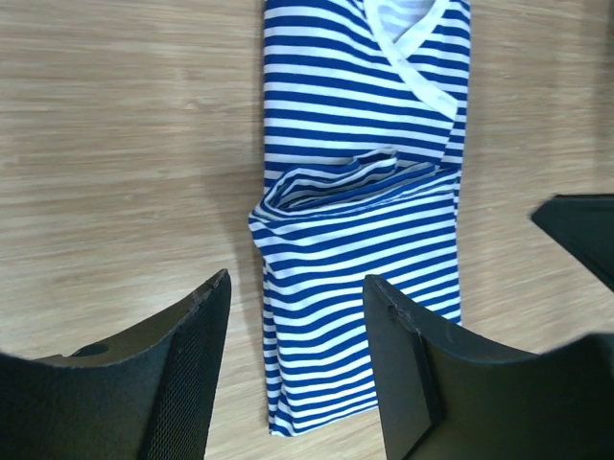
The estimated depth of the point at 296,302 from the camera is 214 mm.
The nearer to the camera, of the point at 266,109 and the point at 472,171, is the point at 266,109.
The distance from the camera to the point at 281,408 is 245 mm.
